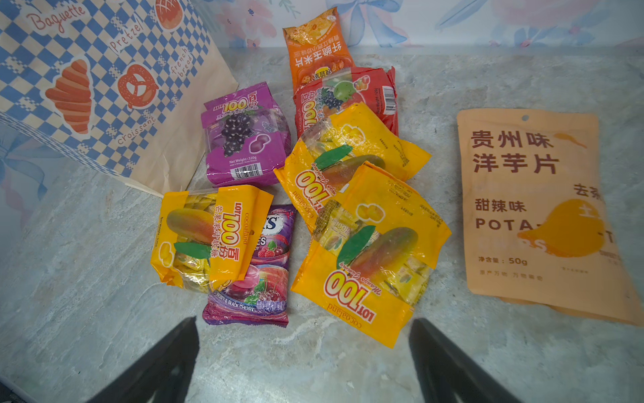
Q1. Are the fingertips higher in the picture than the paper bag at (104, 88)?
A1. no

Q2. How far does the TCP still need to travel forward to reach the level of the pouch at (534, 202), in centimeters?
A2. 18.4 centimeters

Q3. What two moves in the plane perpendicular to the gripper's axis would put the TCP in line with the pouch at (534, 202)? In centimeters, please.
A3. right 27.2 centimeters, down 3.5 centimeters

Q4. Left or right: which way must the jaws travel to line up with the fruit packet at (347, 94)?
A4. right

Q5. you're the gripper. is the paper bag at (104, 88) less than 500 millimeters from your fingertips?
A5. yes

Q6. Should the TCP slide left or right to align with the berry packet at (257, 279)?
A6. left

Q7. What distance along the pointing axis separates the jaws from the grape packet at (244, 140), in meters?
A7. 0.309 meters

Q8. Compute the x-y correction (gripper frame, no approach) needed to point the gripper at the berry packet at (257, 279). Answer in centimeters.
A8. left 7.3 centimeters, down 14.5 centimeters

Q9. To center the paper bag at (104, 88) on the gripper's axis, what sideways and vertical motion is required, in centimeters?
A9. left 23.9 centimeters, up 8.1 centimeters

